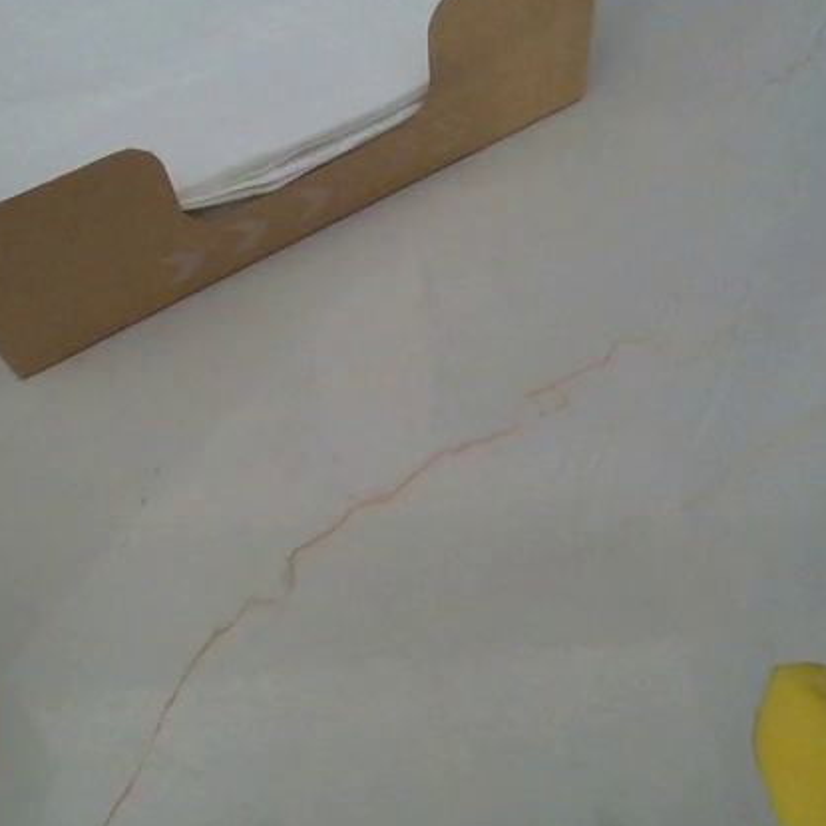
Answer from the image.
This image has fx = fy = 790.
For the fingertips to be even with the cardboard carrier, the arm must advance 5 inches.
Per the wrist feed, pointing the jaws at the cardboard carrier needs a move up.
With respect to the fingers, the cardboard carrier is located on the left.
